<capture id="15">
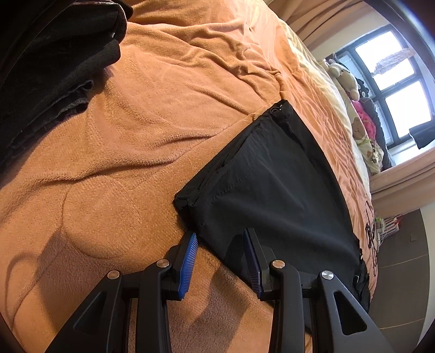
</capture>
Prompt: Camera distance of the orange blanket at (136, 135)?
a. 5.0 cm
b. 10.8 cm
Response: b

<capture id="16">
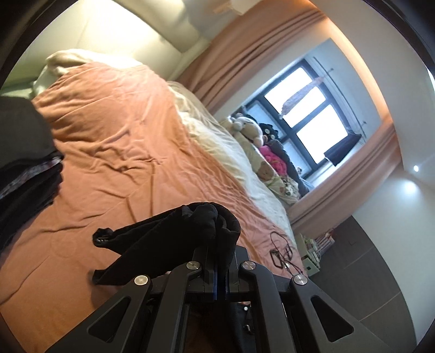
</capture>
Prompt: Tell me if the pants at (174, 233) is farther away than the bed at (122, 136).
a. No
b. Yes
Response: a

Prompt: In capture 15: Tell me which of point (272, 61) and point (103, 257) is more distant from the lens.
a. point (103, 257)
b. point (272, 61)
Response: b

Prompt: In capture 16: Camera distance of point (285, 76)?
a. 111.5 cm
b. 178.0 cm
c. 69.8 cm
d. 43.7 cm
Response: b

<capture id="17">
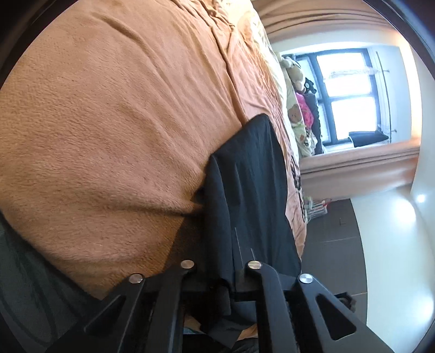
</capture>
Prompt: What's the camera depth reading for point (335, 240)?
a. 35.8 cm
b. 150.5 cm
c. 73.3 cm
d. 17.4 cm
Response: b

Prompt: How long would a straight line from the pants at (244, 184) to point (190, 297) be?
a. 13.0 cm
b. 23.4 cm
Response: a

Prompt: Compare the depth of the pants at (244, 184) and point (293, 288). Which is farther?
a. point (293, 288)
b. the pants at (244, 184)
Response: b

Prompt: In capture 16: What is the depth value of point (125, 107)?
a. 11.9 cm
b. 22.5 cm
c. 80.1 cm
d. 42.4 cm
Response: d

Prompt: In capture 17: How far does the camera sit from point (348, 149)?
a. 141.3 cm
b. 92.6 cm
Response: a

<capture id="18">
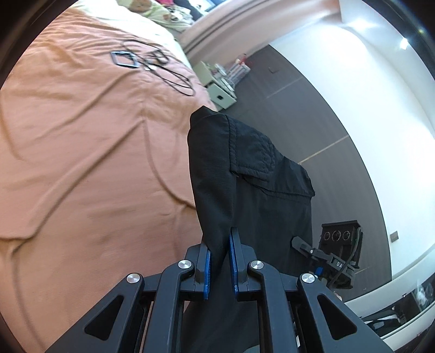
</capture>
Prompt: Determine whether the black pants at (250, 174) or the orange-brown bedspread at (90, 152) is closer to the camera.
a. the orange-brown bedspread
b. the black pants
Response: b

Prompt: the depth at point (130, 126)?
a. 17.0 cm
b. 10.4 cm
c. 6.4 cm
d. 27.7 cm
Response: d

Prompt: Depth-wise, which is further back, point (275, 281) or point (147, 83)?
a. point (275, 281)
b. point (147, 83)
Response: b

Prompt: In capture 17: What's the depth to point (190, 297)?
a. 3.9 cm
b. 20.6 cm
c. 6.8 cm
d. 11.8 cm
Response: c

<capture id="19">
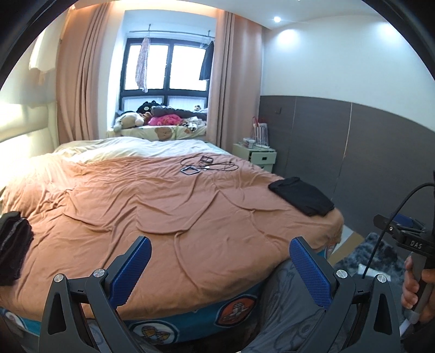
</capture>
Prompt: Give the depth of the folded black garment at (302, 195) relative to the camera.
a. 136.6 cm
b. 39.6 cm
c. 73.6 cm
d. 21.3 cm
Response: c

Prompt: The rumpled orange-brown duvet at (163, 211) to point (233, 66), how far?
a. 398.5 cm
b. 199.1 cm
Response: b

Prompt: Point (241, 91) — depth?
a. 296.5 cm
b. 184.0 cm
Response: b

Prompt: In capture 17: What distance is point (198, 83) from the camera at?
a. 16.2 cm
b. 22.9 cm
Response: a

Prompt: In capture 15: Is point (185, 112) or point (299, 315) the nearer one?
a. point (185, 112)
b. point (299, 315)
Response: b

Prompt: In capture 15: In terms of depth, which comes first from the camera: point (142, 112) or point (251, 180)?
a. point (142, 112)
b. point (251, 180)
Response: a

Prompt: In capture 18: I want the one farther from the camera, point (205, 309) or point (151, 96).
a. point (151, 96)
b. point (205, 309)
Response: a

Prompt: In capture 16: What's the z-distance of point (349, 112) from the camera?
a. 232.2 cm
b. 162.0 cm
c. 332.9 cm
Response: b

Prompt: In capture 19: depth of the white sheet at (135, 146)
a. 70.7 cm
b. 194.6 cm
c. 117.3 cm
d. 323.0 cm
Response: c

